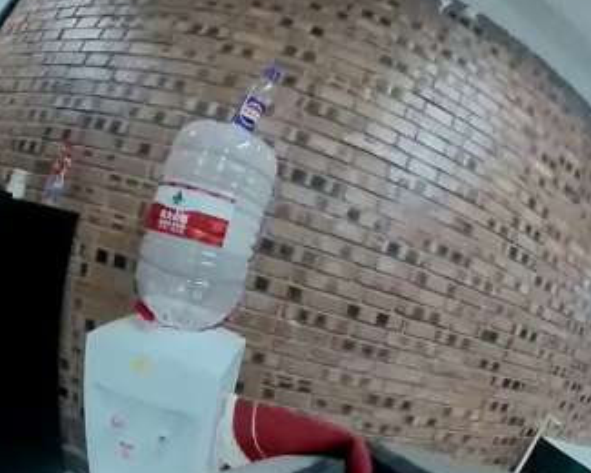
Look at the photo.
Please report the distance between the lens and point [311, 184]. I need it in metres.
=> 0.91 metres
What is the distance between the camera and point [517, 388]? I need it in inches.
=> 33 inches
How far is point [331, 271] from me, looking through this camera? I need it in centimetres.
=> 88 centimetres
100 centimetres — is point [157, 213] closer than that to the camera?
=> yes
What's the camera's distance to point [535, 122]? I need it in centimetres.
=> 96 centimetres
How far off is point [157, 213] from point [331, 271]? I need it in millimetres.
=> 531 millimetres
